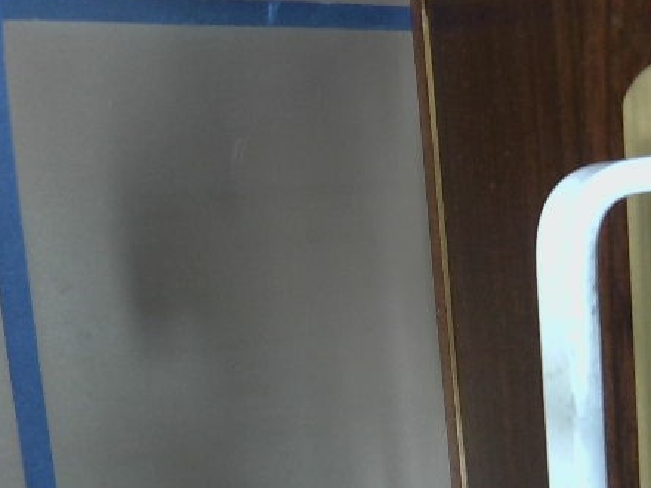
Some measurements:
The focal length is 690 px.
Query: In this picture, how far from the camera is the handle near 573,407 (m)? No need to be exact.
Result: roughly 0.14m
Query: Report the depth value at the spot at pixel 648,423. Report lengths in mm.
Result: roughly 160mm
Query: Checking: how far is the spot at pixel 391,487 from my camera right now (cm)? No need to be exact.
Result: roughly 30cm
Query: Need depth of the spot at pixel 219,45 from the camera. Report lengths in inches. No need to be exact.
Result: roughly 11in
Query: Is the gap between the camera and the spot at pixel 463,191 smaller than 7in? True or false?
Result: false
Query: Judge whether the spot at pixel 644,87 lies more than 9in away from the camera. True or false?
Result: false
